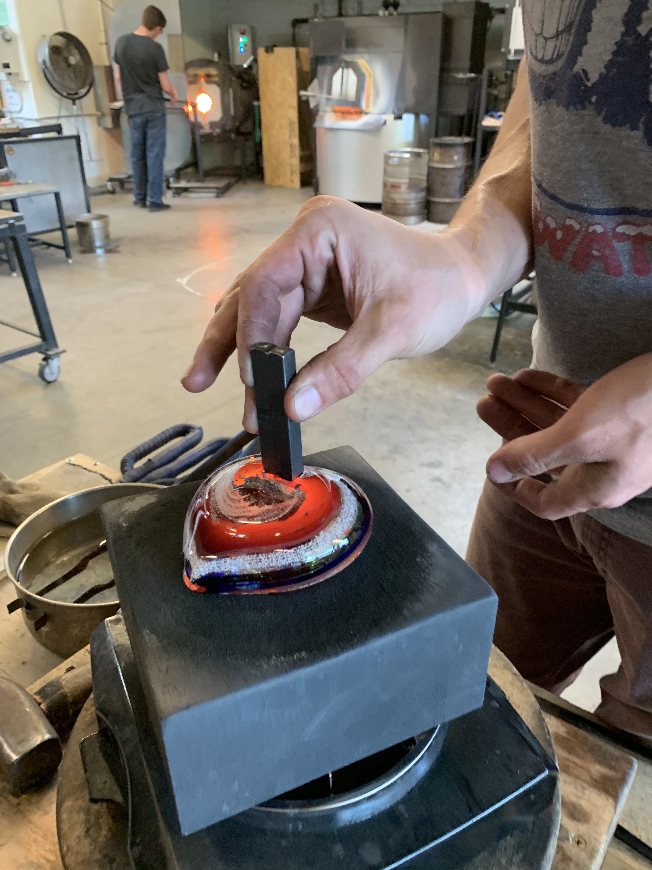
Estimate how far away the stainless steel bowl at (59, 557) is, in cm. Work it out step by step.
Edge pixels: (117, 483), (62, 657)
True size ≈ 32.0 cm
Apparent size = √((117 - 62)² + (657 - 483)²) = 182 px
Focal length ≈ 620 px
Depth = focal length · true size / apparent size = 620 · 32.0 / 182 = 109.0 cm
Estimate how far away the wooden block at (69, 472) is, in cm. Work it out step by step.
Edge pixels: (18, 481), (119, 473)
True size ≈ 23.0 cm
Apparent size = √((119 - 18)² + (481 - 473)²) = 101 px
Depth = focal length · true size / apparent size = 620 · 23.0 / 101 = 141.2 cm
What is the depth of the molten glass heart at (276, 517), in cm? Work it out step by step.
Edge pixels: (184, 524), (371, 524)
True size ≈ 15.6 cm
Apparent size = 371 - 184 = 187 px
Depth = focal length · true size / apparent size = 620 · 15.6 / 187 = 51.7 cm
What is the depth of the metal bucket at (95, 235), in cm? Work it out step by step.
Edge pixels: (93, 212), (93, 253)
True size ≈ 27.7 cm
Apparent size = 253 - 212 = 41 px
Depth = focal length · true size / apparent size = 620 · 27.7 / 41 = 418.9 cm
